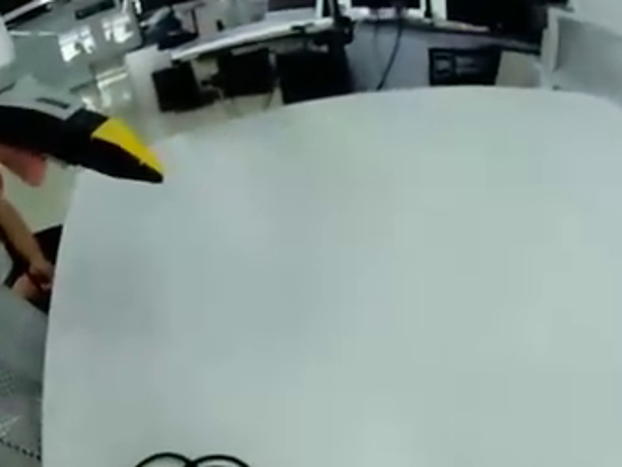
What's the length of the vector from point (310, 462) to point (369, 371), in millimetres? About 53 mm
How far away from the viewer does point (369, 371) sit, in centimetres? About 17.3 cm
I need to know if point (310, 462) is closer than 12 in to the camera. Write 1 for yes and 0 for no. 1
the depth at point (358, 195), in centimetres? About 30.9 cm
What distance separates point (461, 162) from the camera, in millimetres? About 361 mm
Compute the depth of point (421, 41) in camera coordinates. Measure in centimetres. About 183.2 cm
